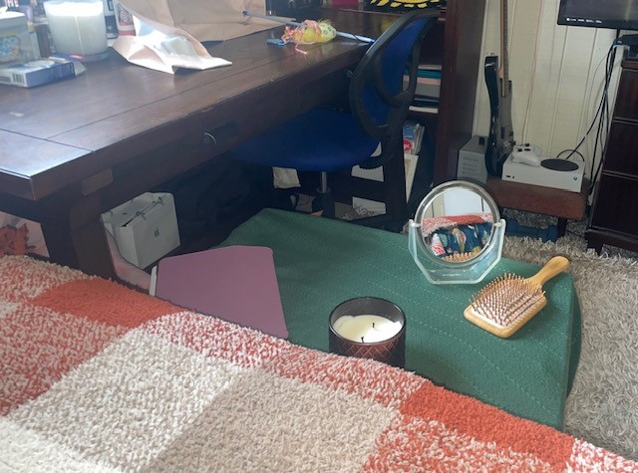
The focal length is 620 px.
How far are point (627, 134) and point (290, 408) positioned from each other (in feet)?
5.72

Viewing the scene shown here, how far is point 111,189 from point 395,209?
118cm

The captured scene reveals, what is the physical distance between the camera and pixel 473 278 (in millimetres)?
1226

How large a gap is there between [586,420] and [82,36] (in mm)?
1436

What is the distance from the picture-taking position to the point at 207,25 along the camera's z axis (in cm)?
167

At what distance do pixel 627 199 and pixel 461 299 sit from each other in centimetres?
112

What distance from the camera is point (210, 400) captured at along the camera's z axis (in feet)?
1.80

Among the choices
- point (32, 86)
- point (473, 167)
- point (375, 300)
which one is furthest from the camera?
point (473, 167)

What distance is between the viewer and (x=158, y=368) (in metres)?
0.59

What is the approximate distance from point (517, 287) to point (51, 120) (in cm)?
87

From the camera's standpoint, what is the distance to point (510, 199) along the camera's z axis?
2225mm

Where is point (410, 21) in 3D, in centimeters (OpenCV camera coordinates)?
(23, -54, 155)

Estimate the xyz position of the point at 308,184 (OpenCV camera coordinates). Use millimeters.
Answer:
(-43, -212, 2553)

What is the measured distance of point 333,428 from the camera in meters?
0.52

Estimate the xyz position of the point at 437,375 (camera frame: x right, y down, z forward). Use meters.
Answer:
(0.19, 0.22, 1.00)

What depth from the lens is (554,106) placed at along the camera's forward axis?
93.8 inches

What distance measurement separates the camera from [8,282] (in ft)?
2.35

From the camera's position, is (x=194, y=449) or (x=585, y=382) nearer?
(x=194, y=449)

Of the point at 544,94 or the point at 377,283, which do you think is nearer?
the point at 377,283

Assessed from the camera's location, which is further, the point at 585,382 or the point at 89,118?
the point at 585,382

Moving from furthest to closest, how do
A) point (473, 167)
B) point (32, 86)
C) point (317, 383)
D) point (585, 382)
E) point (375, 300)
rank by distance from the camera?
1. point (473, 167)
2. point (585, 382)
3. point (32, 86)
4. point (375, 300)
5. point (317, 383)

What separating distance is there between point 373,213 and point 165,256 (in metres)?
0.88

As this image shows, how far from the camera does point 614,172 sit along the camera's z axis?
1979mm
